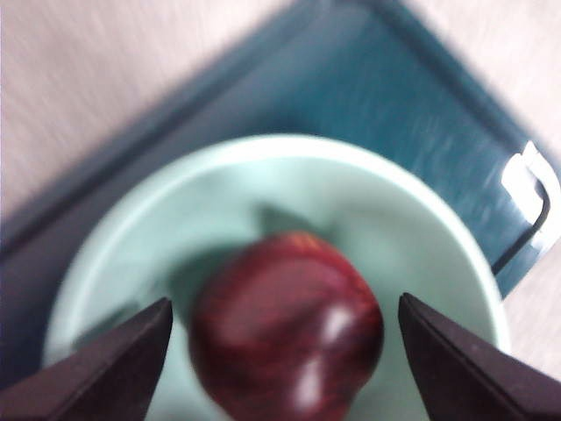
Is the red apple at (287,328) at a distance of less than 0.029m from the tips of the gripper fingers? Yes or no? Yes
